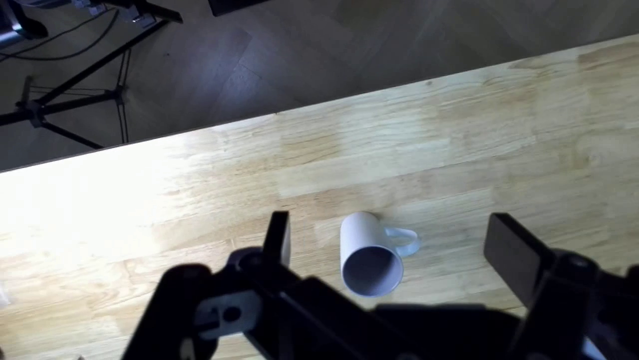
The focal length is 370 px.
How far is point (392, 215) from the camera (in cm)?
61.0
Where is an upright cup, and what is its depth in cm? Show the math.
Position in the image: (364, 238)
Edge pixels: (355, 293), (384, 226)
Apparent size = √((384 - 355)² + (293 - 226)²) = 73 px
Physical size ≈ 10.6 cm
Depth = focal length · physical size / apparent size = 370 · 10.6 / 73 = 53.7 cm
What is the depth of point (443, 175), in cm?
58.8
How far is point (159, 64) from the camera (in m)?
1.173
